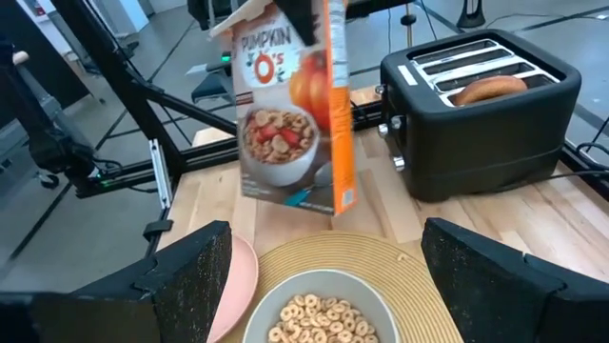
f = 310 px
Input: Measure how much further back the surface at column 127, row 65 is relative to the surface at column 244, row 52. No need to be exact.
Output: ~14 centimetres
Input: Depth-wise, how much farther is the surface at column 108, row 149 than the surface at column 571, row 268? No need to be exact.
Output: ~242 centimetres
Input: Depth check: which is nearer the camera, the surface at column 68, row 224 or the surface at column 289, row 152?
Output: the surface at column 289, row 152
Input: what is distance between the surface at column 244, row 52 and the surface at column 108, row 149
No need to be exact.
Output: ~289 centimetres
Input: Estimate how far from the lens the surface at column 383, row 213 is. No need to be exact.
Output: ~51 centimetres
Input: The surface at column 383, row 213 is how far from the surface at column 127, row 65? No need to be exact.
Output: ~54 centimetres
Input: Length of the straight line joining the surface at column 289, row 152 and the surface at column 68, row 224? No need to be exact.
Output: ~233 centimetres
